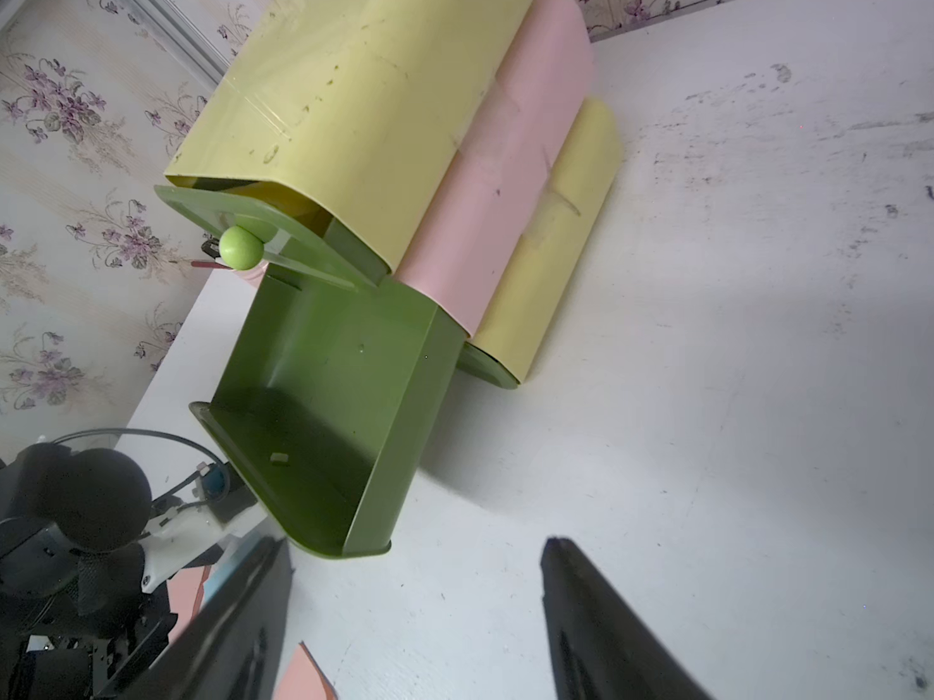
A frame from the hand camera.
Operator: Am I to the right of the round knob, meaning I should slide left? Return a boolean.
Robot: True
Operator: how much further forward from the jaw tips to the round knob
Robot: The round knob: 161 millimeters.
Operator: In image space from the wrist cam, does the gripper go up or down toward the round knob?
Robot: Shift up.
